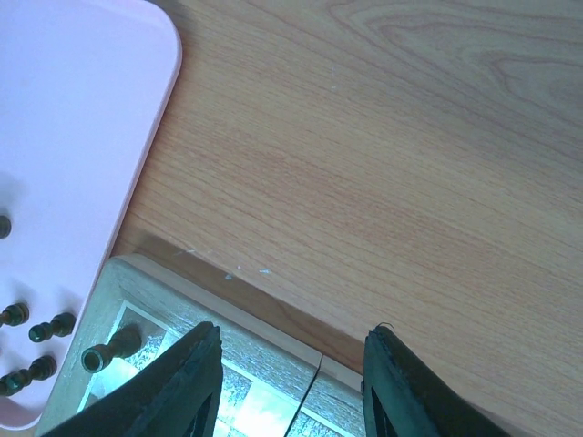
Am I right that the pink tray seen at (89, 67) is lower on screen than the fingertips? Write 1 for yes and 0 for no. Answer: 0
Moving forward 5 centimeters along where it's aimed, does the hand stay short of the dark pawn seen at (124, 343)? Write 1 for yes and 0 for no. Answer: 1
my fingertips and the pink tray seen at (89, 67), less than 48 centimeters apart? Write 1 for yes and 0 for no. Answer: 1
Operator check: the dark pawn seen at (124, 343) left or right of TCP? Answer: left
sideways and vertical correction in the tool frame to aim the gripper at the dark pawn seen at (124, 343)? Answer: left by 9.9 centimeters, down by 8.2 centimeters
